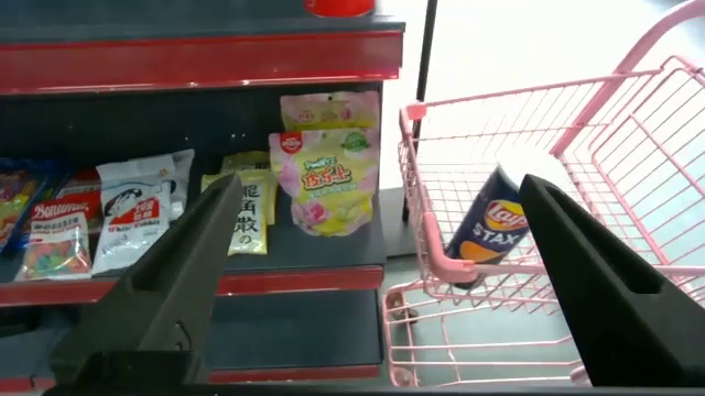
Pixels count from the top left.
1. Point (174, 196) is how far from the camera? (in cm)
70
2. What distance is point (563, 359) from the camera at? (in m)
1.02
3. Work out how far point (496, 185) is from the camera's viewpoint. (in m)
0.36
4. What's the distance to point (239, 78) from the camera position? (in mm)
313
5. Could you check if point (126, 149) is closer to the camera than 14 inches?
no
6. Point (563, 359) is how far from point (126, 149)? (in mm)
1253
